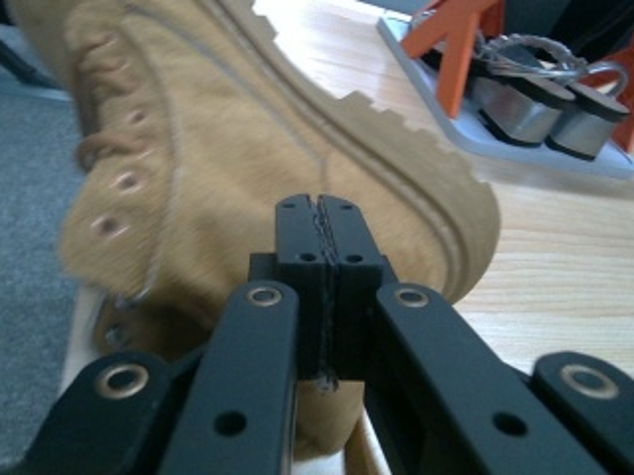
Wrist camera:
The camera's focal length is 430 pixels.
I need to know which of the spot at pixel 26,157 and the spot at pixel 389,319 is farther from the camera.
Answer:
the spot at pixel 26,157
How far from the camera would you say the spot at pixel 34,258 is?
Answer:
32.6 in
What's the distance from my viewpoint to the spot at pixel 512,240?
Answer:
12.8 in
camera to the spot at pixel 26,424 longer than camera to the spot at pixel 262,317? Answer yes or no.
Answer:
yes
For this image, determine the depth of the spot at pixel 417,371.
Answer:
2.4 in
